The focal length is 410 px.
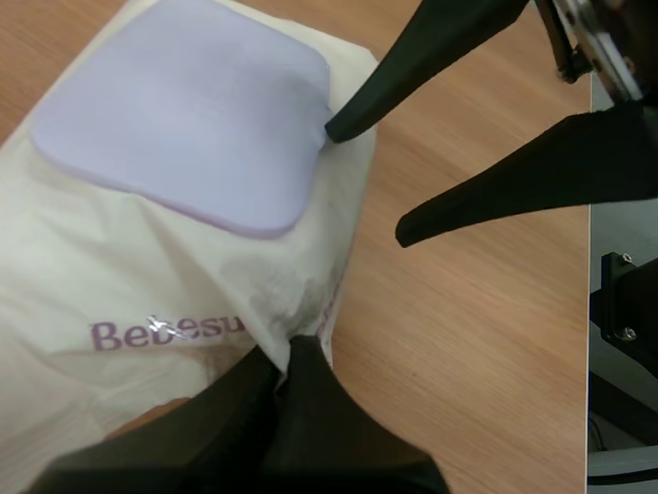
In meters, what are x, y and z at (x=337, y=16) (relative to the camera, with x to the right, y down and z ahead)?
(0.007, -0.194, 0.336)

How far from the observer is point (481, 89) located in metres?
0.360

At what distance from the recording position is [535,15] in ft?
1.693

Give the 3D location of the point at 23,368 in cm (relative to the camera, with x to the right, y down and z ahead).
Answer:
(-9.5, 3.8, 12.6)

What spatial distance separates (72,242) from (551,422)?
0.766 feet

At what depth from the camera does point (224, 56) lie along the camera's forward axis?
0.162 metres

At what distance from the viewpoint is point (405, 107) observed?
30.3 cm

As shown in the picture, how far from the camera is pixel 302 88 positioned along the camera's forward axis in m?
0.163

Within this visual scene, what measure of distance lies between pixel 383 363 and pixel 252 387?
4.29 inches

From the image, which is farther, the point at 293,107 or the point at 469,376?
the point at 469,376

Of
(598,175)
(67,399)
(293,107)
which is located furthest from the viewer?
(293,107)

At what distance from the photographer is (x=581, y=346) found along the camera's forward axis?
0.794ft

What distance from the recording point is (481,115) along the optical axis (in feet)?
1.108

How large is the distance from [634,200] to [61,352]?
0.171 m

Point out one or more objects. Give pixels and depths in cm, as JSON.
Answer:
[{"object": "tabletop", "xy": [463, 342], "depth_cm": 21.2}, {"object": "wipes pack", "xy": [133, 280], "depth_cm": 13.5}]

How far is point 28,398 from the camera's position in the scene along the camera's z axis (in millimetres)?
126

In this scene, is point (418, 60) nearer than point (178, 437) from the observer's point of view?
No

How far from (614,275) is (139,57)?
1.075 ft
